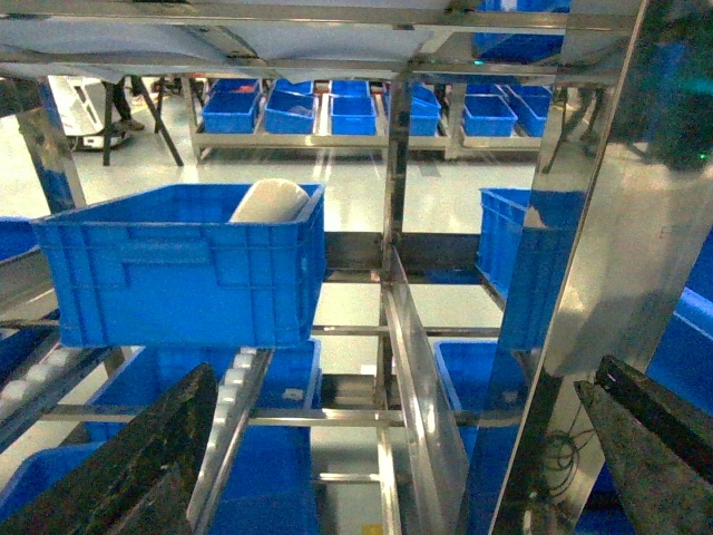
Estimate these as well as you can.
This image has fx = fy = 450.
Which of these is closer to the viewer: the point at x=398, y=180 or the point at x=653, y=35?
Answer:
The point at x=653, y=35
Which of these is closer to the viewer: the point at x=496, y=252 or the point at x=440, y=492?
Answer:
The point at x=440, y=492
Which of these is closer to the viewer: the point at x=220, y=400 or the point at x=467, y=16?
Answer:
The point at x=467, y=16
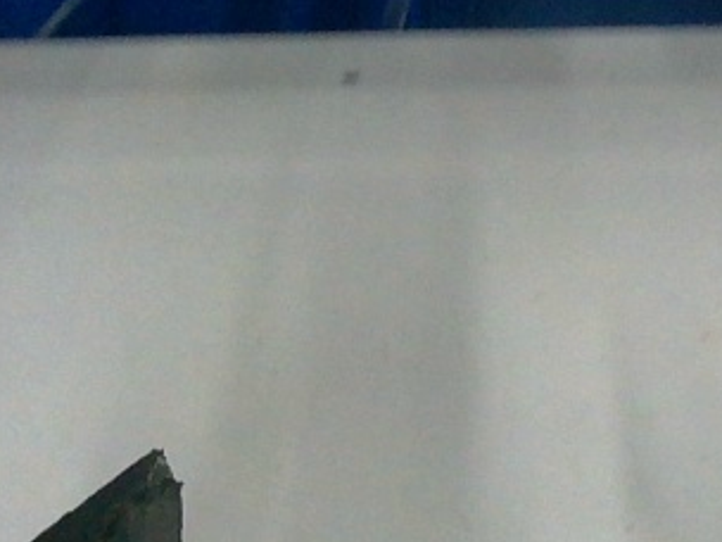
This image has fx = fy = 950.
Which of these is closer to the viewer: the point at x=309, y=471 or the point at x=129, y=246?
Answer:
The point at x=309, y=471
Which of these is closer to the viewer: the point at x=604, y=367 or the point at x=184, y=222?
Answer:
The point at x=604, y=367
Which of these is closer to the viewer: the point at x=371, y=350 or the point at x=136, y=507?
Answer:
The point at x=136, y=507
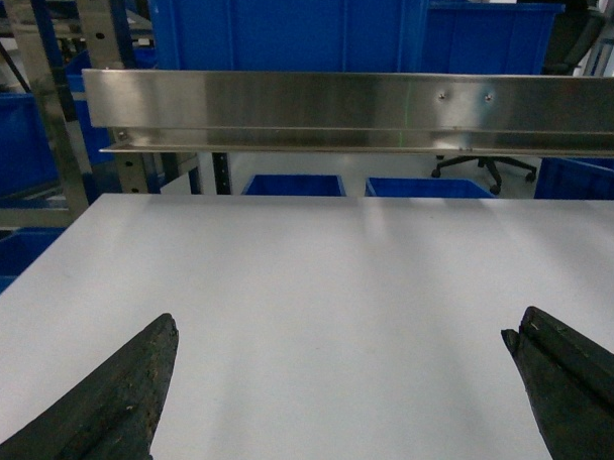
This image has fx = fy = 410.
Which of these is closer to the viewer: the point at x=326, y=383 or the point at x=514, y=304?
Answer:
The point at x=326, y=383
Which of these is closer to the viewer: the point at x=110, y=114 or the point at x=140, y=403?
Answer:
The point at x=140, y=403
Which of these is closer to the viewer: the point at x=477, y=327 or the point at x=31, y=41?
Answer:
The point at x=477, y=327
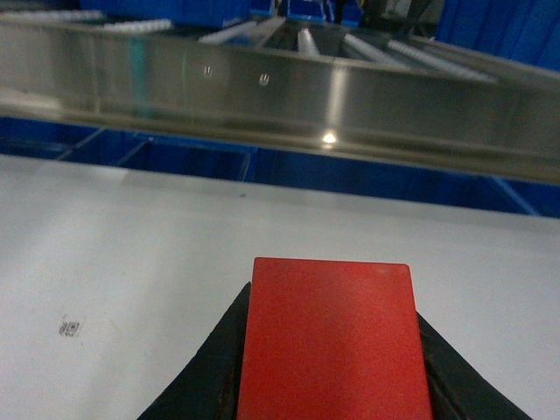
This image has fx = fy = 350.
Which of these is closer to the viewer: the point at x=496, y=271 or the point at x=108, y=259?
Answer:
The point at x=108, y=259
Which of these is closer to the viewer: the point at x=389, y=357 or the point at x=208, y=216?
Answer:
The point at x=389, y=357
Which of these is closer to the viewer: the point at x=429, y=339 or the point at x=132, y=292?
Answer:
The point at x=429, y=339
